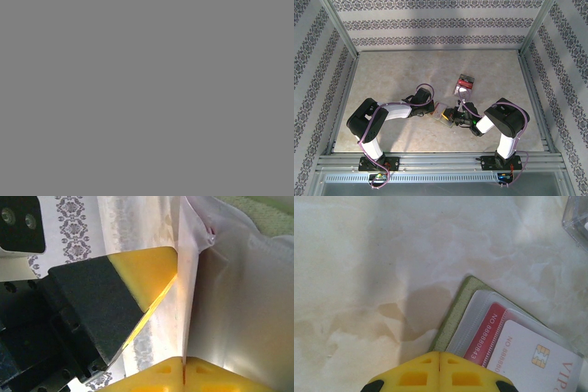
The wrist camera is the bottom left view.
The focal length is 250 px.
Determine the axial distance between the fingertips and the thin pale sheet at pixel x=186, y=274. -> 0.057 m
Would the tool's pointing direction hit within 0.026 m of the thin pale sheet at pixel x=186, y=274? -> Yes
